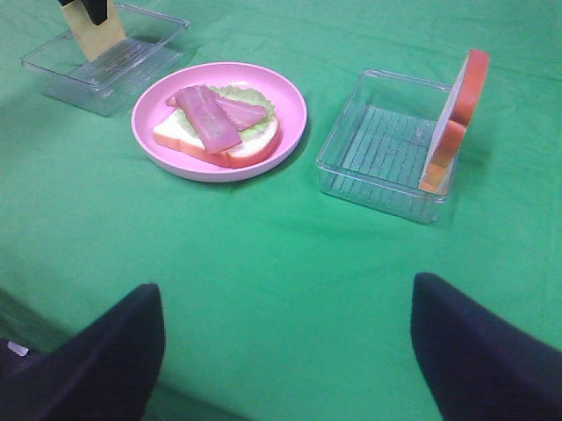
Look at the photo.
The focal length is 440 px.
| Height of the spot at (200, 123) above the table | 0.039 metres. |
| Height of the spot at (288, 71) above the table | 0.000 metres. |
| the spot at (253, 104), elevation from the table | 0.029 metres. |
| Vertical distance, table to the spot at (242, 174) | 0.018 metres. |
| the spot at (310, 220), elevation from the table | 0.000 metres. |
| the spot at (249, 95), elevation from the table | 0.028 metres. |
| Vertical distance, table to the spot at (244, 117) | 0.034 metres. |
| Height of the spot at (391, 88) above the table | 0.019 metres. |
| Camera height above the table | 0.357 metres. |
